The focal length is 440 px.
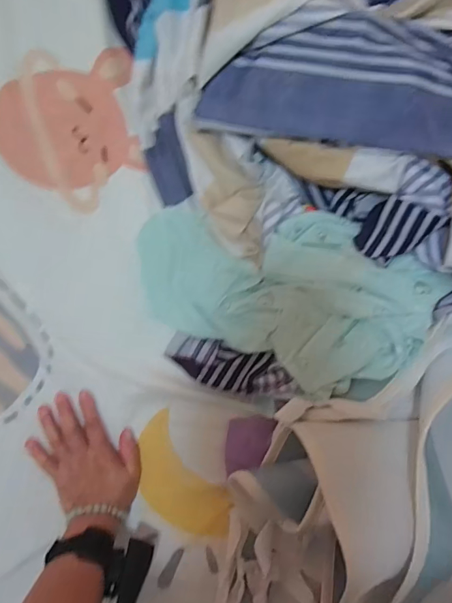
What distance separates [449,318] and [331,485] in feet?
0.69

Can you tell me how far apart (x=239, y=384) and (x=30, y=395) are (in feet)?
0.80

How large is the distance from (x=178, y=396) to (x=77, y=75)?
38.4 centimetres

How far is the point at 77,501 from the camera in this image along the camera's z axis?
0.51 metres

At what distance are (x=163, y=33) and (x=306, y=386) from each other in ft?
1.34

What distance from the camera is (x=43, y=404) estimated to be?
0.52 meters

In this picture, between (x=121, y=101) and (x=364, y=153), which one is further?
(x=121, y=101)

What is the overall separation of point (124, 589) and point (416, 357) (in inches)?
15.24

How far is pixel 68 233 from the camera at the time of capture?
0.50m

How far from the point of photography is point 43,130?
0.49 metres

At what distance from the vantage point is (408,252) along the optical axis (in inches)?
17.91

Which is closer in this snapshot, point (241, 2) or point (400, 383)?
point (241, 2)

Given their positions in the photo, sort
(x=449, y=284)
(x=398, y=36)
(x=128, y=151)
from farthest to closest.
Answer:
(x=128, y=151) → (x=449, y=284) → (x=398, y=36)

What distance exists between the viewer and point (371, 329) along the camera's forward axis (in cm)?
46.3

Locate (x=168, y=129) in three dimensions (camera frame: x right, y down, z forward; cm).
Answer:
(-6.3, -18.9, 48.0)

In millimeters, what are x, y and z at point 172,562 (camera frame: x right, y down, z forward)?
(-64, 313, 528)

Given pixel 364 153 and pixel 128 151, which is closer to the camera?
pixel 364 153

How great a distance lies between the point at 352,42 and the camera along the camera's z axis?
1.305 feet

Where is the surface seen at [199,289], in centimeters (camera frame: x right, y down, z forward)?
(-3.0, -1.4, 50.1)

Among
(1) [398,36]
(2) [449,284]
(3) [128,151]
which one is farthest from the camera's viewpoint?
(3) [128,151]

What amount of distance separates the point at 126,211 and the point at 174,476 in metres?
0.32

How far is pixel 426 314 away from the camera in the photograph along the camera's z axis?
45.6 cm

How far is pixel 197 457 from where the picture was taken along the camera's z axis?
1.687 ft
